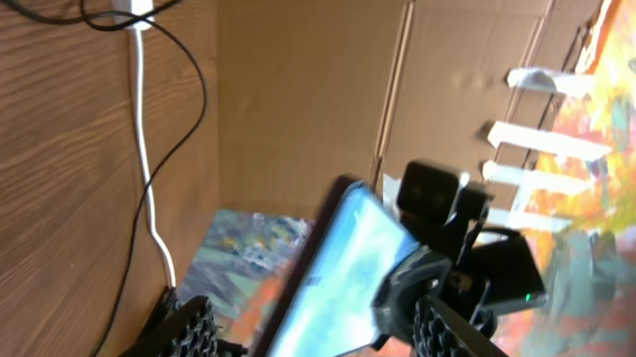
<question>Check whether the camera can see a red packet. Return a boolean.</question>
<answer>false</answer>
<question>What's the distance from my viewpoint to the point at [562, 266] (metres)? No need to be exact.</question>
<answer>Looks like 1.17 meters.</answer>
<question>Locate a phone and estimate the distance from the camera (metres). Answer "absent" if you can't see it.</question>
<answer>[333, 281], 0.14 meters</answer>
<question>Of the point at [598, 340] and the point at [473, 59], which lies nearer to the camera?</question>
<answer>The point at [473, 59] is closer.</answer>
